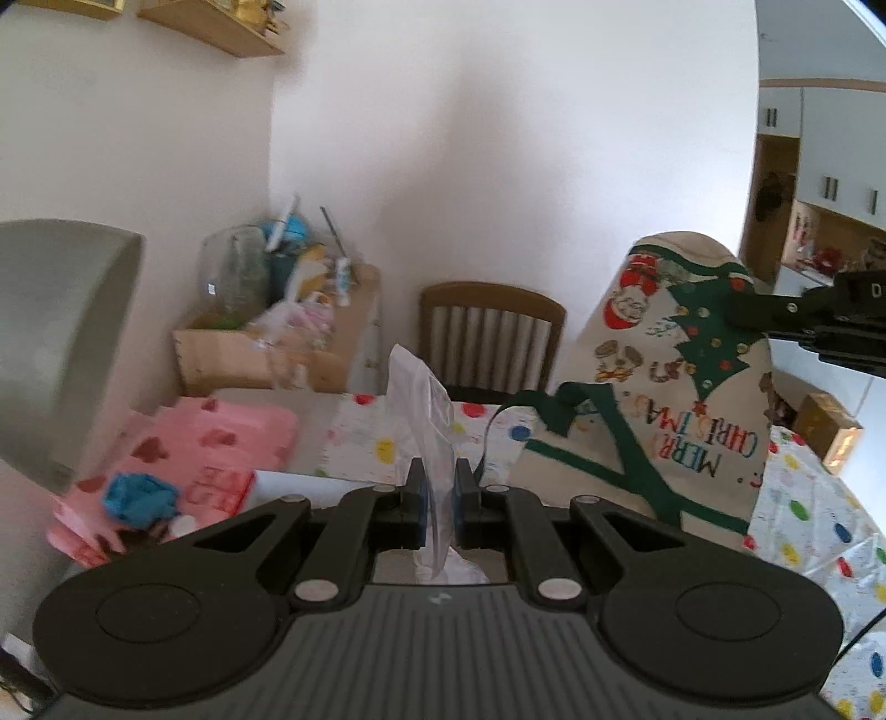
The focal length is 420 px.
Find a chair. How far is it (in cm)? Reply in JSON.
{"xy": [490, 338], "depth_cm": 129.5}
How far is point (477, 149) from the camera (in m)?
1.060
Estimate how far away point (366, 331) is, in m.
0.954
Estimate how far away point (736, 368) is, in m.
0.171
